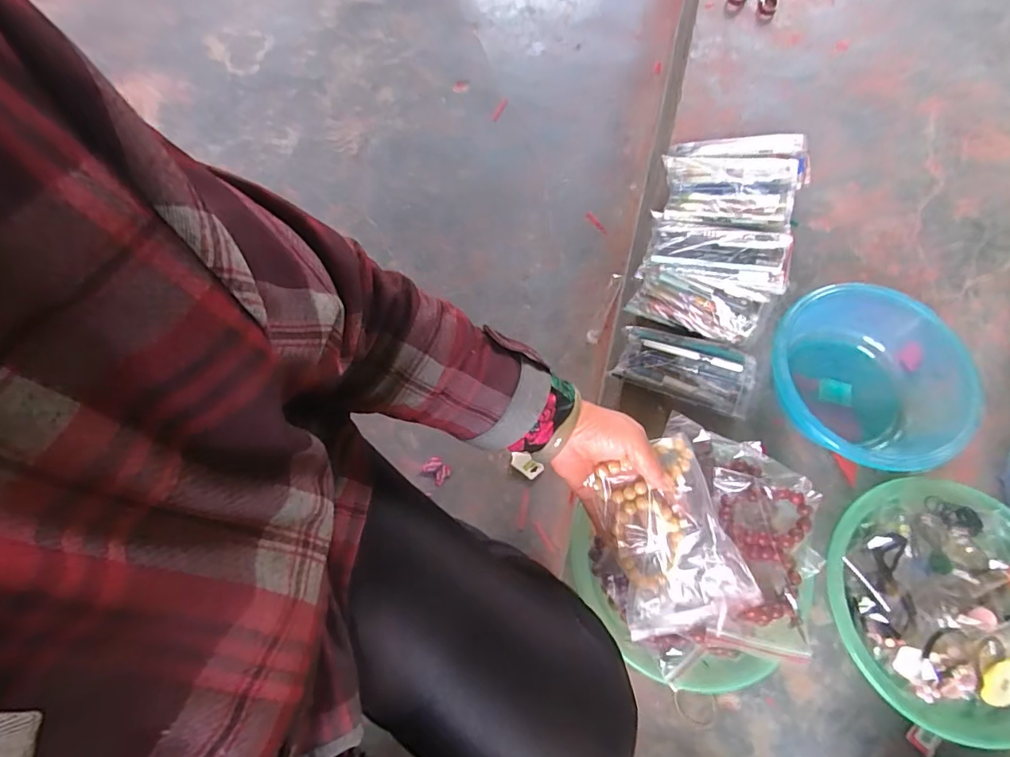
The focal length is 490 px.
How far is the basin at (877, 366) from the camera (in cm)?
59.4
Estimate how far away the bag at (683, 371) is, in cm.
61.4
